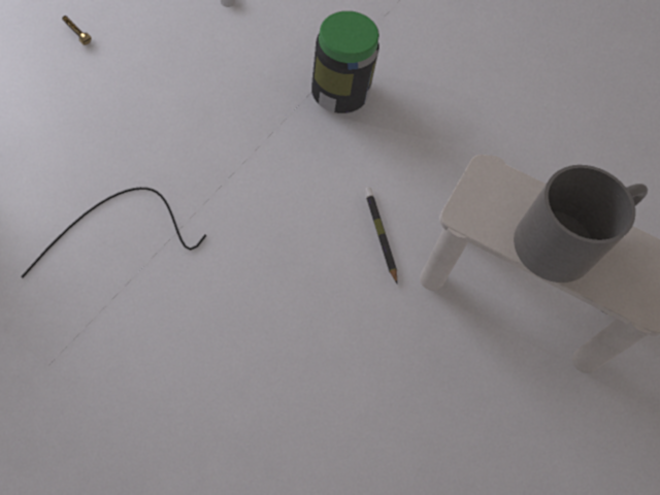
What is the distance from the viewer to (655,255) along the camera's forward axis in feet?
2.088

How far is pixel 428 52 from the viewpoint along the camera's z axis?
887mm

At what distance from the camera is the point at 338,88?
783 mm

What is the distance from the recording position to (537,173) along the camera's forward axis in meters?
0.816

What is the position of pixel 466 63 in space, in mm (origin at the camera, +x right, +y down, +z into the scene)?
(173, -234, 884)

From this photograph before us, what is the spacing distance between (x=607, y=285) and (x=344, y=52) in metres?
0.354

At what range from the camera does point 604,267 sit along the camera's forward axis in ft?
2.054

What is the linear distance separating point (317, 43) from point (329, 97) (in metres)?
0.065

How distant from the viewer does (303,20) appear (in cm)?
89.4

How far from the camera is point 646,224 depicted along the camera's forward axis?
31.40 inches

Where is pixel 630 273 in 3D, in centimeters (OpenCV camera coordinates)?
(26.6, 2.3, 62.6)

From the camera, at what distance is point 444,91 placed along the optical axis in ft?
2.823

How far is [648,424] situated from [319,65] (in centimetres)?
50.4

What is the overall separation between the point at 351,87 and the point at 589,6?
392mm

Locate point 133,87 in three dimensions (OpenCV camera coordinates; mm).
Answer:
(-237, -194, 822)

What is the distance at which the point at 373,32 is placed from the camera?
0.755 metres

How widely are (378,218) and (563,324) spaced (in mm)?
222
